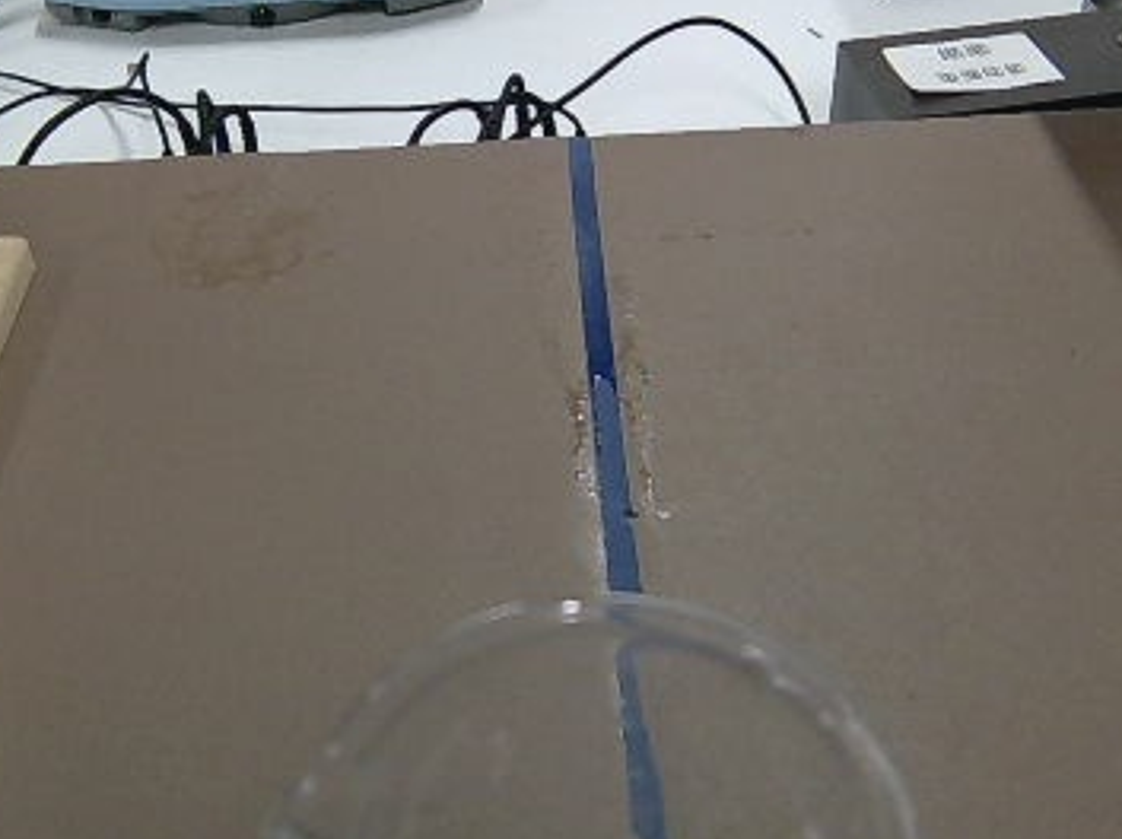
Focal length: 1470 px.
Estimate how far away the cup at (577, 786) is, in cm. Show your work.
True size ~ 16.8 cm
Endpoints: (297, 786), (901, 786)
Size in pixels = 901 - 297 = 604 px
Depth = focal length * true size / size in pixels = 1470 * 16.8 / 604 = 40.9 cm
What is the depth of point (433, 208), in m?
0.634
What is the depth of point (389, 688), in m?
0.435
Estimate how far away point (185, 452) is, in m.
0.526
